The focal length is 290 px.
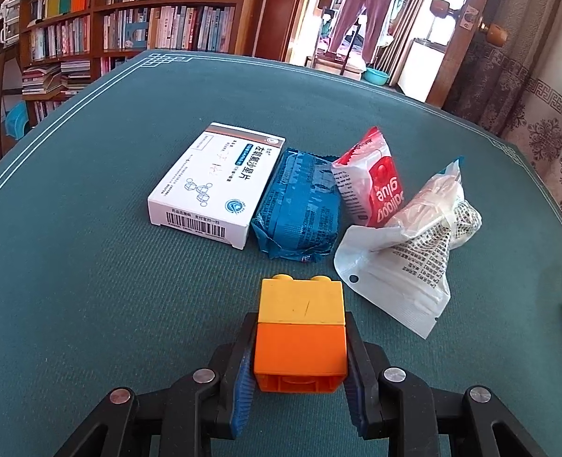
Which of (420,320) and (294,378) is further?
(420,320)

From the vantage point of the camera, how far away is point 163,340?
122 millimetres

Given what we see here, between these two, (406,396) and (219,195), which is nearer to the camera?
(406,396)

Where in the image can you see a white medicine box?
(218, 181)

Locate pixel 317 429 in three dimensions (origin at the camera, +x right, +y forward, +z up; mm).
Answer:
(15, 105, -89)

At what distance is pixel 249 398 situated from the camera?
0.083m

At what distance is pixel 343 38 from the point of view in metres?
2.172

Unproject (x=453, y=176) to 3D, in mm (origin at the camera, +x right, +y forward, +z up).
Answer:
(126, 184, 40)

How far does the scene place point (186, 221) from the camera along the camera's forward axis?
0.521 ft

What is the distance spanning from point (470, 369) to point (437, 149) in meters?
0.276

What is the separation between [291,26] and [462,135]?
1.034m

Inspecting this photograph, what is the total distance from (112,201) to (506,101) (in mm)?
964

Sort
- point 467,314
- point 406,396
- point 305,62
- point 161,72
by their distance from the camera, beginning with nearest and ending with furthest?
point 406,396
point 467,314
point 161,72
point 305,62

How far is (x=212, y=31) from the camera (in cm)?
97.7

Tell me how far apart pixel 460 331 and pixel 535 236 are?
219 millimetres

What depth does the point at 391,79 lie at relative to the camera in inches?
138.79

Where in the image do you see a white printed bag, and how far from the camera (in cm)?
(412,253), 15.1 cm

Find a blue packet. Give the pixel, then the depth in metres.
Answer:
(297,211), 0.163 metres

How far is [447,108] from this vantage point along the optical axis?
0.809 meters

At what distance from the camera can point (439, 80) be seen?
481mm
